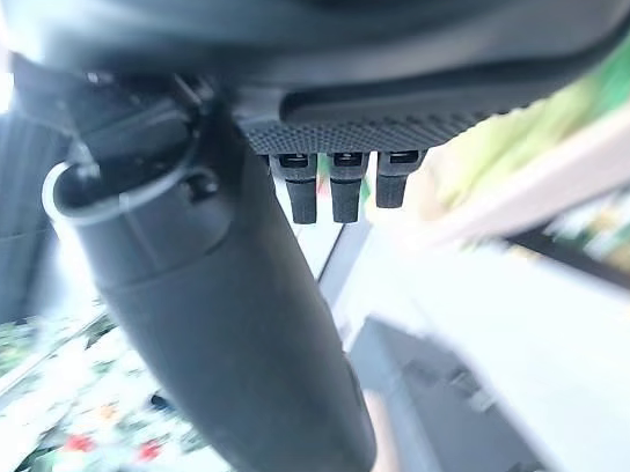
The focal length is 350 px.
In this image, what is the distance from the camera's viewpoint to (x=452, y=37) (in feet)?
0.156

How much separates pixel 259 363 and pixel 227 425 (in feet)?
0.058

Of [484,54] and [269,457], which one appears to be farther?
[269,457]

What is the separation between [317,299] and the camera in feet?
0.252

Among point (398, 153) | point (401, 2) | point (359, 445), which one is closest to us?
point (401, 2)

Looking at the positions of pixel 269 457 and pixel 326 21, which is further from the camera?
pixel 269 457

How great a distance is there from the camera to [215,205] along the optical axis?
0.178ft

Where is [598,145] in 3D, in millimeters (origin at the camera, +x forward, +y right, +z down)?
(179, 138, -44)

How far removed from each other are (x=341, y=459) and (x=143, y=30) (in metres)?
0.095

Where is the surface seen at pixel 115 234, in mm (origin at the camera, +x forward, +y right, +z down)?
(51, -30, 0)

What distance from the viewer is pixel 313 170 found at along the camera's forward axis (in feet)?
0.444

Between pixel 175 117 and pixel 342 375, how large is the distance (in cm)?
6.6

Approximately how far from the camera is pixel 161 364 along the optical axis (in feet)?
0.213

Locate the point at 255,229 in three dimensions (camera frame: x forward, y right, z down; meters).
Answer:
(0.060, -0.010, -0.001)

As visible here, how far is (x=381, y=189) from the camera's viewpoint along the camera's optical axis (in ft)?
0.503

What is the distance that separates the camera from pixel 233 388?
0.068 meters

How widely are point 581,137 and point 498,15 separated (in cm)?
18.0

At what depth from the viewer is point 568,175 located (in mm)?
214

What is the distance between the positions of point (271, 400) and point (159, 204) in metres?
0.046

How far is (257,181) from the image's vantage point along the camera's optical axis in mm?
62

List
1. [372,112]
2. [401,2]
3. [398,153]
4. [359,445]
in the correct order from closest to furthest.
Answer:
[401,2]
[372,112]
[359,445]
[398,153]

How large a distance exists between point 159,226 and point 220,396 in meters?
0.037

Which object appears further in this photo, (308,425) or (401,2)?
(308,425)
